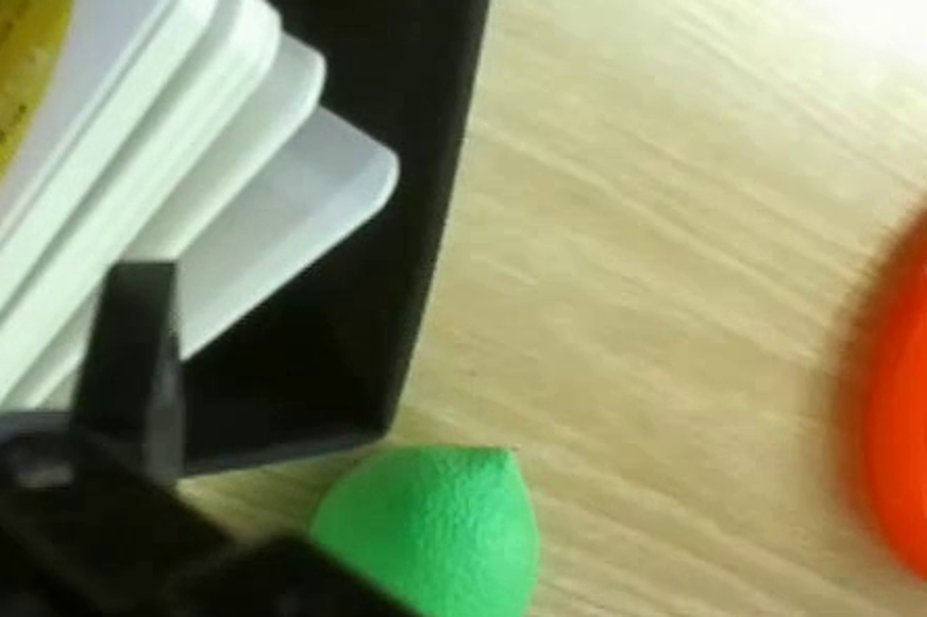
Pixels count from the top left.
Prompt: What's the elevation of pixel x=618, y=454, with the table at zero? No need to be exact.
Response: Its height is 0 millimeters.

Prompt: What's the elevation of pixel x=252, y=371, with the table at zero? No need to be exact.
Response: Its height is 33 millimeters.

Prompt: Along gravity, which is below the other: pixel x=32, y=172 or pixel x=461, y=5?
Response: Pixel x=461, y=5 is lower.

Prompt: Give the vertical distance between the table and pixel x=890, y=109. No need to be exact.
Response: Its height is 0 millimeters.

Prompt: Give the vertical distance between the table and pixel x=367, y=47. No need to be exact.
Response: Its height is 44 millimeters.

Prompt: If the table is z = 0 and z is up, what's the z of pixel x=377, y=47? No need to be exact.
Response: Its height is 48 millimeters.

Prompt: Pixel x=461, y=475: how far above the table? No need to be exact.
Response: Its height is 41 millimeters.

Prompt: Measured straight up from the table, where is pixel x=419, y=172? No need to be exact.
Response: Its height is 59 millimeters.

